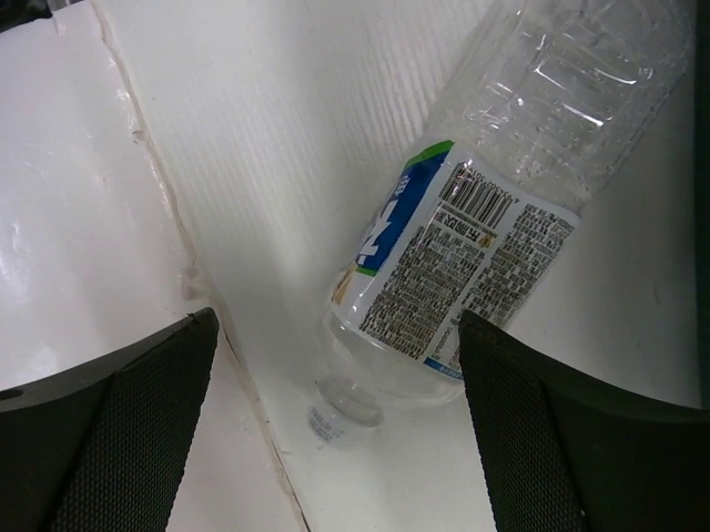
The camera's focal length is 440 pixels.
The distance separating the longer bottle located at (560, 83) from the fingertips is 141 millimeters.
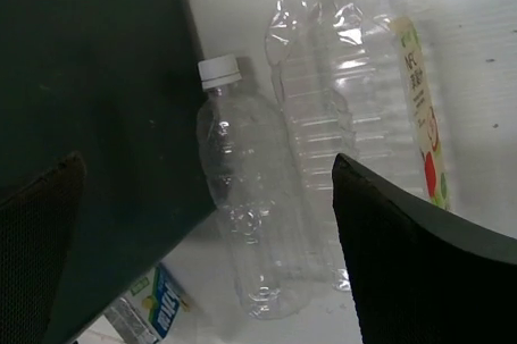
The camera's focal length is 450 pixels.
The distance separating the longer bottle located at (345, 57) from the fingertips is 147 millimeters.
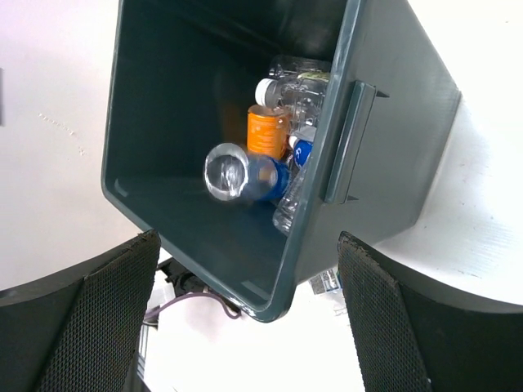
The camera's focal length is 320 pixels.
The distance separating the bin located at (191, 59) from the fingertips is 360 millimeters.
